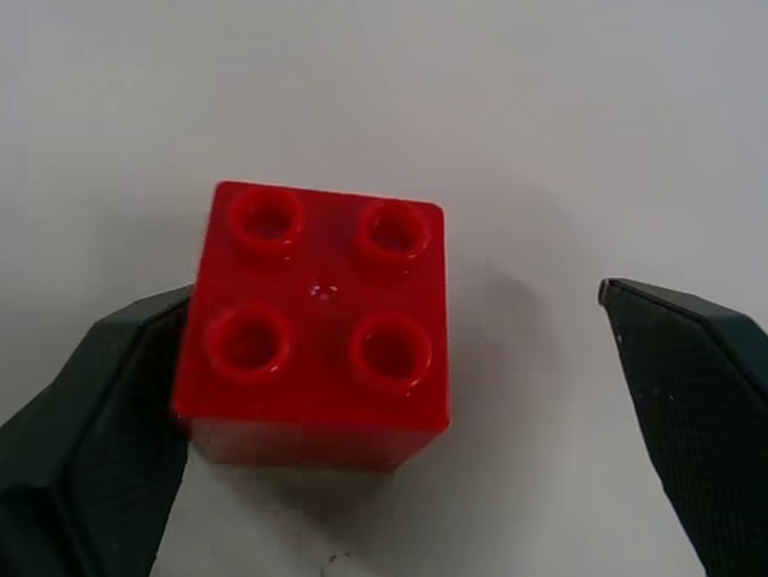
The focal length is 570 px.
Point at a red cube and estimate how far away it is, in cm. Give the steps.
Location: (315, 330)
Opposite edges: (187, 318), (446, 345)
Size in the image = sqrt((446 - 187)^2 + (345 - 318)^2) = 260 px
Real size ≈ 3.5 cm
Depth = focal length * real size / size in the image = 570 * 3.5 / 260 = 7.7 cm
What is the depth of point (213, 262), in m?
0.079
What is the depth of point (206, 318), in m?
0.074
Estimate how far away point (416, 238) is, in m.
0.084
